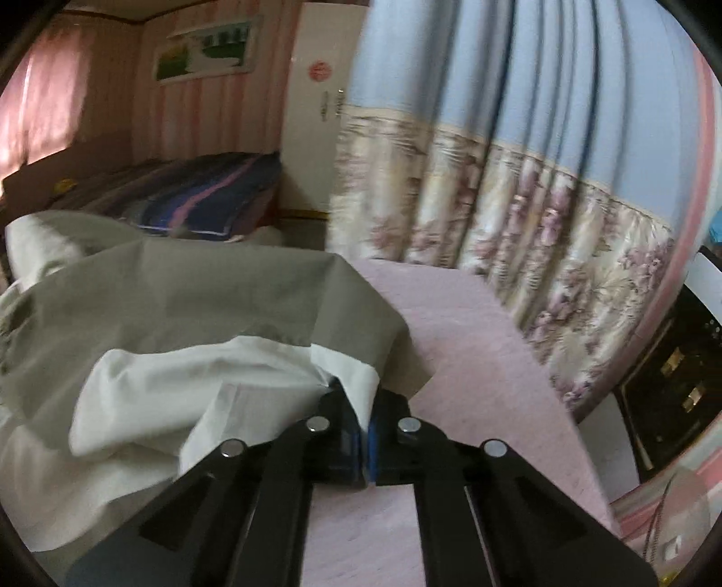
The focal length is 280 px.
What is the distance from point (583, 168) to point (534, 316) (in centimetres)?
33.0

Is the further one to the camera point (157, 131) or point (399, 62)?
point (157, 131)

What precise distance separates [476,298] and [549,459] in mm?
267

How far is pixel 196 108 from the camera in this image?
2.138 m

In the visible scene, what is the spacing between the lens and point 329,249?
0.545m

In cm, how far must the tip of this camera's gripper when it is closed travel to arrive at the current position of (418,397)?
13.4

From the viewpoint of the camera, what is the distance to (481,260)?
47.3 centimetres

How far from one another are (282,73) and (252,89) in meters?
0.355

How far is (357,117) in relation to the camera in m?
0.387

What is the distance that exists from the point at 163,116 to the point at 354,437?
3.730m

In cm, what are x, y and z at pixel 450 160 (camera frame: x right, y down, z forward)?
(13.2, -20.5, 36.8)

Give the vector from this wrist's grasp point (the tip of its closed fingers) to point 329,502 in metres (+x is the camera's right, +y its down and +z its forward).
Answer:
(-0.024, 0.105, 0.022)

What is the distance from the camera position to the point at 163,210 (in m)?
1.072

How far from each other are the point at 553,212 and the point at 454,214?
196 mm

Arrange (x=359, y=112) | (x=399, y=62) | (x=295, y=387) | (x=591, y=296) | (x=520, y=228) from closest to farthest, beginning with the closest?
(x=295, y=387) < (x=399, y=62) < (x=359, y=112) < (x=520, y=228) < (x=591, y=296)

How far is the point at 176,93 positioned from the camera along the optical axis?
1952 mm

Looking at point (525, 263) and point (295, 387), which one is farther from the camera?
point (525, 263)

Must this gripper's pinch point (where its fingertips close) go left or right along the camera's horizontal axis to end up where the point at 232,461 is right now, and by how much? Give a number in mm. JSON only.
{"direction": "left", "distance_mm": 37}

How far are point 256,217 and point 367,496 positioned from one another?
1.623m

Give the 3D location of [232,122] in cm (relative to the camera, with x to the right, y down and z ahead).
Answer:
(-141.8, -189.8, 234.8)

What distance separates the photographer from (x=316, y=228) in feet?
7.784

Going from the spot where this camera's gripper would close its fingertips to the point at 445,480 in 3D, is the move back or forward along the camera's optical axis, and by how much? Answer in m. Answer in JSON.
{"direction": "back", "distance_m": 0.074}

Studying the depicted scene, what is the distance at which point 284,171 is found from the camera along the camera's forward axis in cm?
227.1

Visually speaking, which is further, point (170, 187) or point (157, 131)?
point (157, 131)

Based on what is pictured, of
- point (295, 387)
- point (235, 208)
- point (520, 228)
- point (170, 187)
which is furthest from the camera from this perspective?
point (170, 187)

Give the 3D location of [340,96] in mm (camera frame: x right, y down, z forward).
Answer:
(-190, -1706, 1921)

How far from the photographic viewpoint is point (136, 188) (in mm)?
1338
